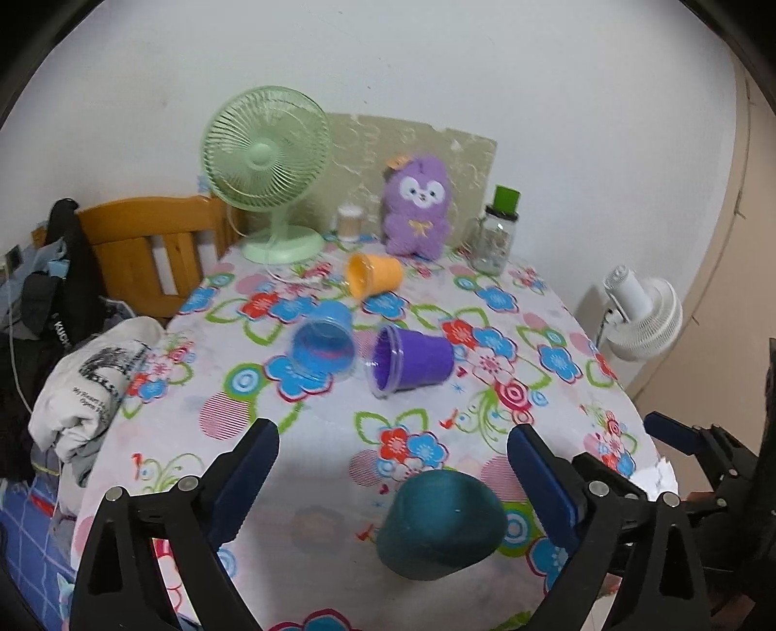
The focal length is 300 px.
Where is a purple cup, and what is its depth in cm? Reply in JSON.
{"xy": [408, 360], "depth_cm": 28.7}
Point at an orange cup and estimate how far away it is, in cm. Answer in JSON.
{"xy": [370, 274], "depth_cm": 42.0}
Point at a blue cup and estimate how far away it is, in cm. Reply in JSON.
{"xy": [321, 342], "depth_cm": 35.6}
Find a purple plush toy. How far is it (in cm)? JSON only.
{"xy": [416, 193], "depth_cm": 54.6}
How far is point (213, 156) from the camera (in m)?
0.345
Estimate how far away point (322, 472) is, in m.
0.243
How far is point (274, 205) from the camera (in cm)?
44.1
